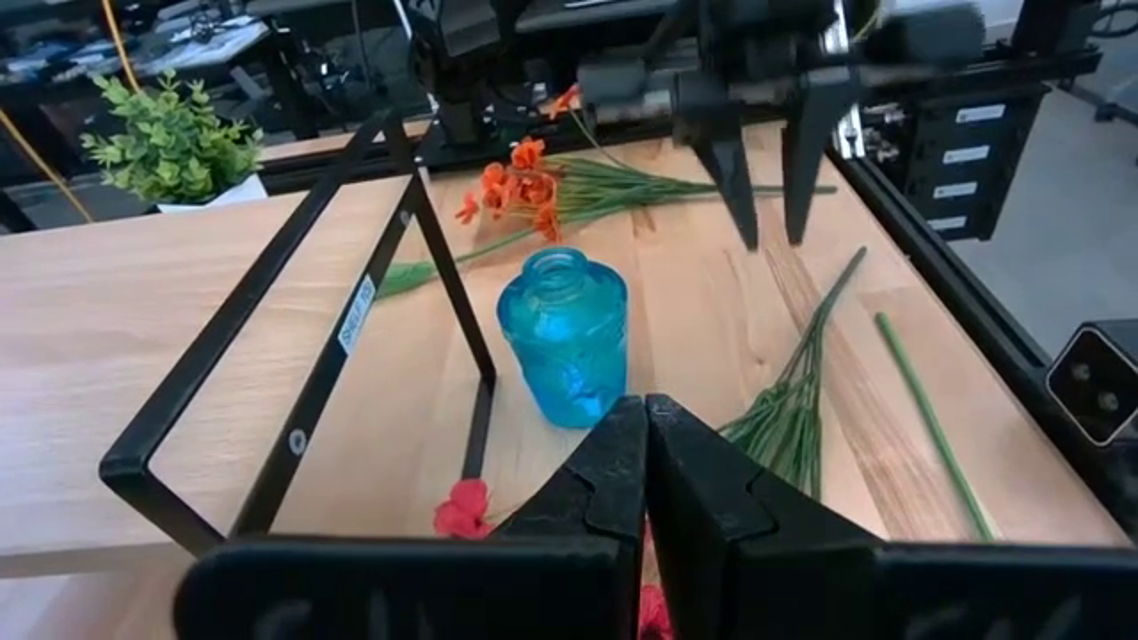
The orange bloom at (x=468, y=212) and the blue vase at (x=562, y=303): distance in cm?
25.5 centimetres.

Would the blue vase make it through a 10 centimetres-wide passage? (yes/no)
Yes.

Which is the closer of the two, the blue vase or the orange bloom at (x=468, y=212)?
The blue vase.

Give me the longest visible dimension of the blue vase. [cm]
10.4 centimetres.

